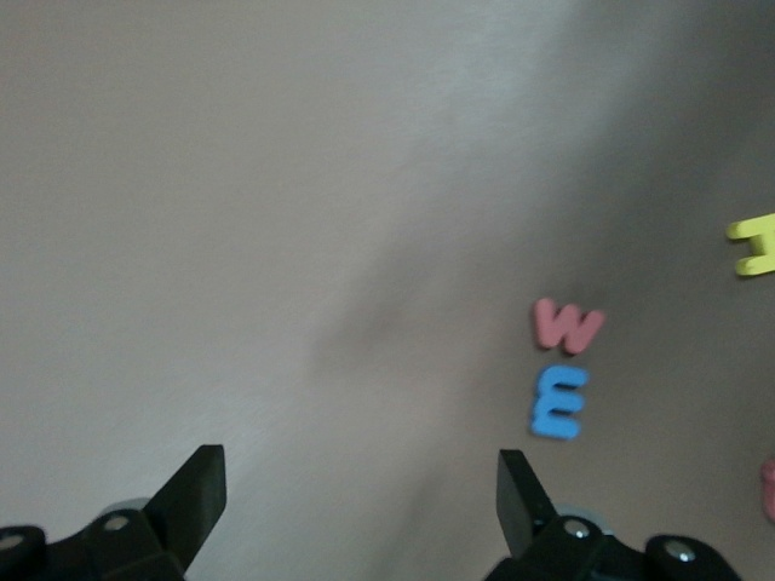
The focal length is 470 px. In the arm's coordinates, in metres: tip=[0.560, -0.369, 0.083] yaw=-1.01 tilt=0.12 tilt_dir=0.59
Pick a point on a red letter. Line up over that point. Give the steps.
Red letter: pixel (564, 326)
Spot straight below the gripper: (373, 416)
Offset right in the image ≈ 0.100 m
Offset up in the image ≈ 0.047 m
Image right, in the arm's axes = (cos(yaw), sin(yaw)) = (cos(-1.01), sin(-1.01)) = (0.532, -0.847)
Image up, in the arm's axes = (-sin(yaw), cos(yaw)) = (0.847, 0.532)
Move = offset right × image right + offset up × image up = 0.100 × (0.532, -0.847) + 0.047 × (0.847, 0.532) = (0.093, -0.060) m
Target = tip + move = (0.560, -0.369) + (0.093, -0.060) = (0.653, -0.429) m
Distance to move = √(0.093² + (-0.060)²) = 0.111 m
Lined up already (within 0.02 m)? 0.111 ≥ 0.02, so no
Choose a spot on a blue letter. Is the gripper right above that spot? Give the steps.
Blue letter: pixel (560, 404)
Spot straight below the gripper: (373, 416)
Offset right in the image ≈ 0.098 m
Offset up in the image ≈ 0.006 m
Image right, in the arm's axes = (cos(yaw), sin(yaw)) = (cos(-1.01), sin(-1.01)) = (0.532, -0.847)
Image up, in the arm's axes = (-sin(yaw), cos(yaw)) = (0.847, 0.532)
Move = offset right × image right + offset up × image up = 0.098 × (0.532, -0.847) + 0.006 × (0.847, 0.532) = (0.057, -0.080) m
Target = tip + move = (0.560, -0.369) + (0.057, -0.080) = (0.617, -0.449) m
Distance to move = √(0.057² + (-0.080)²) = 0.098 m
Lined up (within 0.02 m)? 0.098 ≥ 0.02, so no
